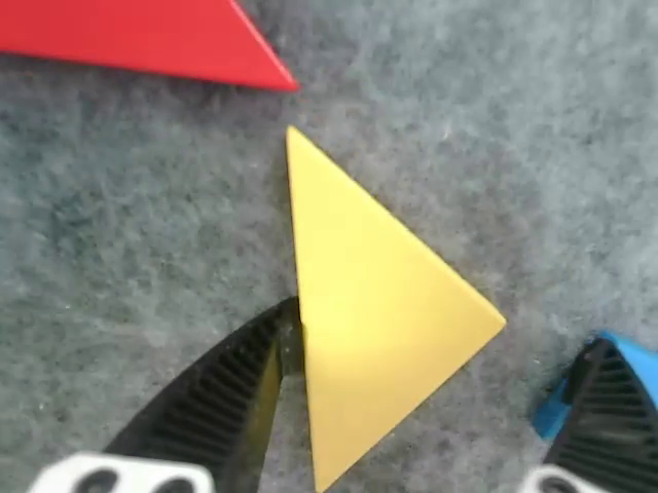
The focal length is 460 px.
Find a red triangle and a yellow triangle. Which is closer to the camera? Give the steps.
Red triangle: at (207, 40), depth ≈ 8.9 cm
Yellow triangle: at (394, 320), depth ≈ 11.2 cm
Compare the depths: 8.9 < 11.2
Answer: red triangle
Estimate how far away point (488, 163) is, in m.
0.110
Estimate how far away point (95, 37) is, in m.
0.088
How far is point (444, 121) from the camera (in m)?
0.106
